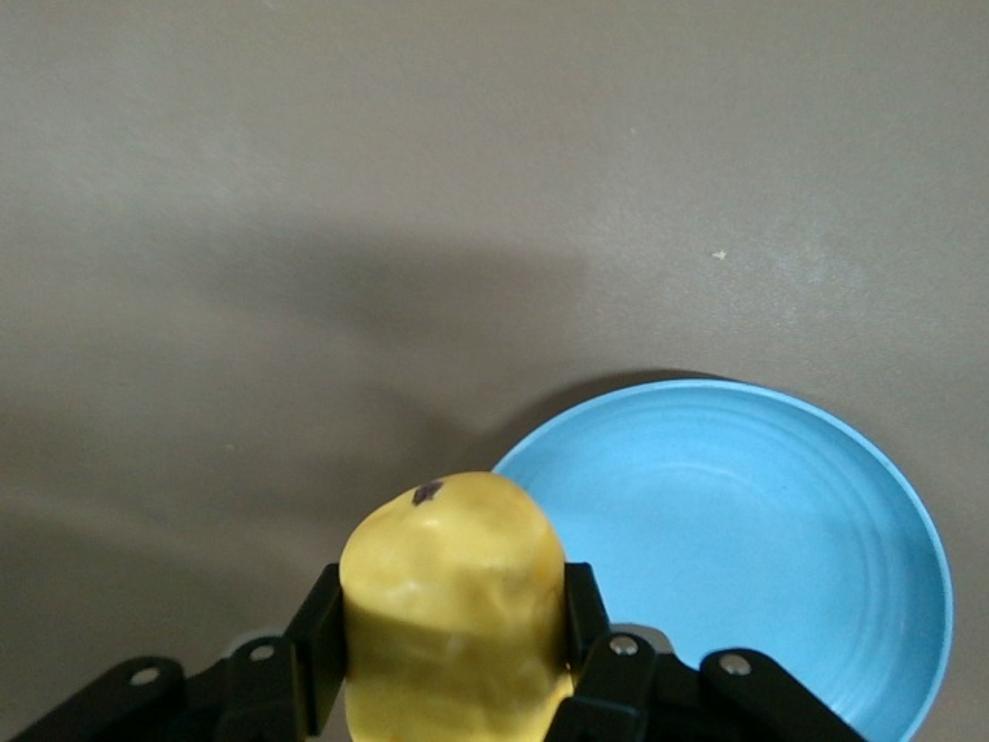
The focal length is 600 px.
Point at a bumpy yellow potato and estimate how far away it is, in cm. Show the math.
Pixel: (452, 572)
Opposite edges: (345, 613), (562, 605)
Size in the image = sqrt((562 - 345)**2 + (613 - 605)**2) = 217 px
Physical size ~ 5.0 cm
Distance from the camera = focal length * physical size / size in the image = 600 * 5.0 / 217 = 13.8 cm
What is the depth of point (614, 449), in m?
0.242
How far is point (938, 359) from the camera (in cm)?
23.0
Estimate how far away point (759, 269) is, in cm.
23.3
